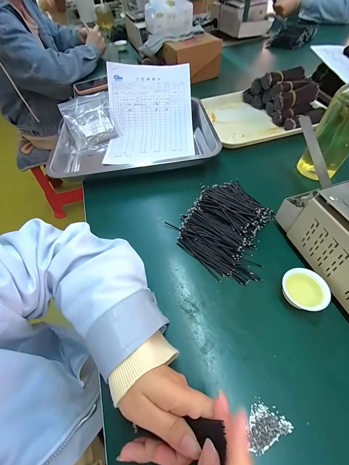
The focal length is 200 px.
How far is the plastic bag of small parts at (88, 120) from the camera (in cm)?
52.1
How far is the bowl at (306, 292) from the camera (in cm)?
27.2
